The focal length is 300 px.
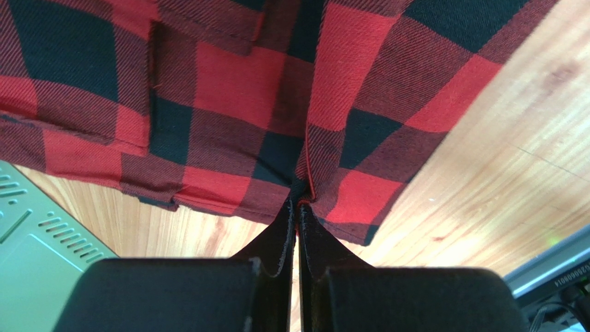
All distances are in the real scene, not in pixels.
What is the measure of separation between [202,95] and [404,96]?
0.101 metres

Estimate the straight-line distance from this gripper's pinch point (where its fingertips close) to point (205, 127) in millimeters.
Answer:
68

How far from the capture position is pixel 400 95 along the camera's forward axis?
0.144m

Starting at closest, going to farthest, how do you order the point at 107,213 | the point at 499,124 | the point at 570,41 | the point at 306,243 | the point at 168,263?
1. the point at 168,263
2. the point at 306,243
3. the point at 570,41
4. the point at 499,124
5. the point at 107,213

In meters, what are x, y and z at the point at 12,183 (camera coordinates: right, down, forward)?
(-0.183, 0.010, 0.189)

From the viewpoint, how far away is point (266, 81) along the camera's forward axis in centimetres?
14.8

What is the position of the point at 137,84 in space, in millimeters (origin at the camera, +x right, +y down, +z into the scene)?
(-78, -41, 143)

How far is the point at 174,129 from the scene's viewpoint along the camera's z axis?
0.542 feet

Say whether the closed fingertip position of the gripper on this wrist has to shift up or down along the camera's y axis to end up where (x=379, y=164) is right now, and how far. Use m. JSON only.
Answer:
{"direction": "up", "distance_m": 0.021}

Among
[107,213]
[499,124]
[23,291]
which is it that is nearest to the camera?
[499,124]

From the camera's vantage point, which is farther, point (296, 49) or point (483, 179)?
point (483, 179)

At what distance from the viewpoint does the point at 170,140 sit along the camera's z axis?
0.557ft

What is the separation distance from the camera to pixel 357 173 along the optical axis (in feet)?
0.581

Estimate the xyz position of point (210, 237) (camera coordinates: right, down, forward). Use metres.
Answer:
(-0.070, 0.054, 0.237)

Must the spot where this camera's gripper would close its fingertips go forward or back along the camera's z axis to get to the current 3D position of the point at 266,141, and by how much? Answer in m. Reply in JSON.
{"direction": "forward", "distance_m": 0.023}

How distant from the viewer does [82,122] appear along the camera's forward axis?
15.8 centimetres

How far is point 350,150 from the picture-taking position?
16.6 centimetres

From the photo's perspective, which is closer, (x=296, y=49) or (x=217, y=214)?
(x=296, y=49)

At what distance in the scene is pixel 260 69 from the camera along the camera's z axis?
5.65 inches

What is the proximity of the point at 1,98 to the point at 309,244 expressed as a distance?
174 mm

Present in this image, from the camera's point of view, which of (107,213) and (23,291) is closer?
(23,291)

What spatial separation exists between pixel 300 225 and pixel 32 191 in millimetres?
203

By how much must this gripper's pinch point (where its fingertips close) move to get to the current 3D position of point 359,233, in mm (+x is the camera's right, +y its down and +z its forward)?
(44, 27, 65)

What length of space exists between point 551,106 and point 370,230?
0.126 metres

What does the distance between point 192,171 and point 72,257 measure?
123mm

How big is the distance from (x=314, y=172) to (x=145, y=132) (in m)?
0.095

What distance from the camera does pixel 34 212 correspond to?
19.8cm
